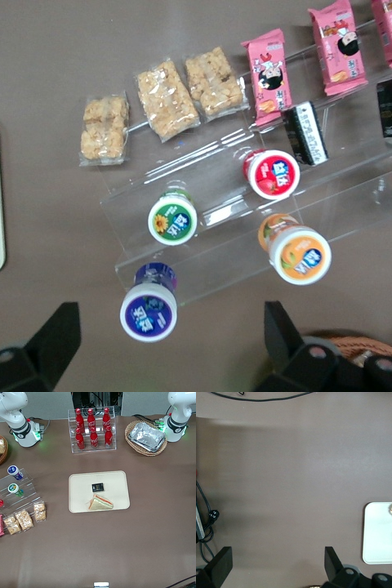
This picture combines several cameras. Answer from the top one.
Operator: How far does the arm still need to advance before the fingertips are even with the green gum @ (173, 221)? Measure in cm. Tell me briefly.
Robot: 20.0 cm.
Operator: is the green gum @ (173, 221) more right than the gripper fingers
Robot: No
